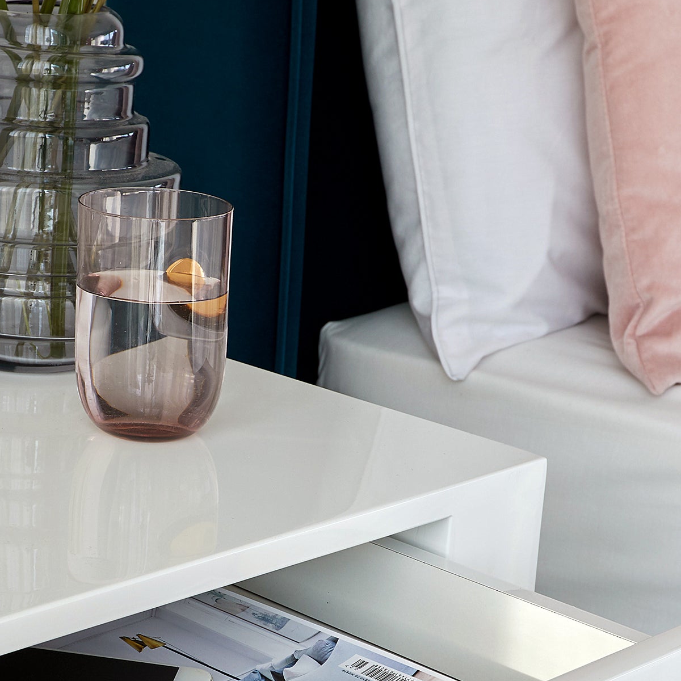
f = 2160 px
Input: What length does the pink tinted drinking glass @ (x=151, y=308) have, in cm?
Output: 11.7
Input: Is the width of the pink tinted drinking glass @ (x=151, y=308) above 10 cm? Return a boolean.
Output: False
